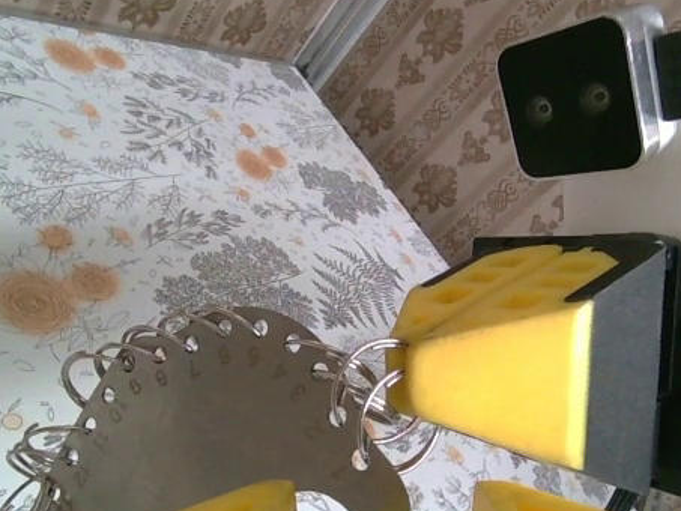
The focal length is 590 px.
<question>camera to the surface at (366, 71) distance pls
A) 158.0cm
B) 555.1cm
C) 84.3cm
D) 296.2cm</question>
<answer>C</answer>
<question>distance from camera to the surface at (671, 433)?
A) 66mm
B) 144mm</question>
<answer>B</answer>
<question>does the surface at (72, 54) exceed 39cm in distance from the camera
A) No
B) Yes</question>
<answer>B</answer>
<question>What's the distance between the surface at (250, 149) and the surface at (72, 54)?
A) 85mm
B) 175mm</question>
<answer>B</answer>
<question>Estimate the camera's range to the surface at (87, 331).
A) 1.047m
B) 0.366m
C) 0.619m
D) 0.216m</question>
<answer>B</answer>
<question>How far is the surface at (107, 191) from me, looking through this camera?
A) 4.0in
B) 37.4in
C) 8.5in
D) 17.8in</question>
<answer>D</answer>
